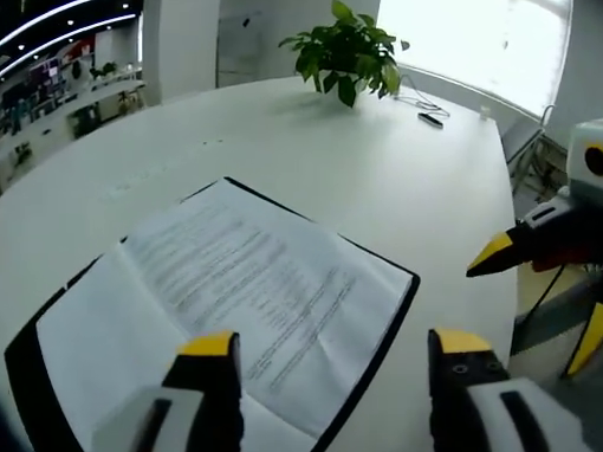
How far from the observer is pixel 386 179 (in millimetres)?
408

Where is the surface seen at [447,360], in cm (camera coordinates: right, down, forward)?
(5.2, 5.0, 7.0)

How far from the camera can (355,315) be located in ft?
0.669

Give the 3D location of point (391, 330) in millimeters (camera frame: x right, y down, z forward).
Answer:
(80, 97, 203)

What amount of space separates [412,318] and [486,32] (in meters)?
2.484

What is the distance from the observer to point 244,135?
52.4 cm

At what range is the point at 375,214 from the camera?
33.2 centimetres

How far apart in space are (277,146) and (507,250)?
17.25 inches

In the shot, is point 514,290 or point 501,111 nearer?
point 514,290

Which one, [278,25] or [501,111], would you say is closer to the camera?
[501,111]

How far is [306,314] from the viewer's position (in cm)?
20.6

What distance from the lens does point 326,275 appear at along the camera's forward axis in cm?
23.8

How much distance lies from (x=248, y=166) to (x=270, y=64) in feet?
9.273

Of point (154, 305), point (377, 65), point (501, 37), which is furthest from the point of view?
point (501, 37)

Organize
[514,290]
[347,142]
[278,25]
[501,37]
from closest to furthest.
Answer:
[514,290], [347,142], [501,37], [278,25]

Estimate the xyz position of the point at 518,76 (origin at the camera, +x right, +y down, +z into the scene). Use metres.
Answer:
(1.837, -1.327, 1.238)

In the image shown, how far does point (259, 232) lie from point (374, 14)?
8.313 ft

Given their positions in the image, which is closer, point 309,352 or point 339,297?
point 309,352

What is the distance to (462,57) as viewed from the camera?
4.855 feet

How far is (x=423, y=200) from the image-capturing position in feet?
1.205

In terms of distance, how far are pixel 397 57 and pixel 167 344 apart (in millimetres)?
2573

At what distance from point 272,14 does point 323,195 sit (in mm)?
3015

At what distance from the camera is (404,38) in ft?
5.524
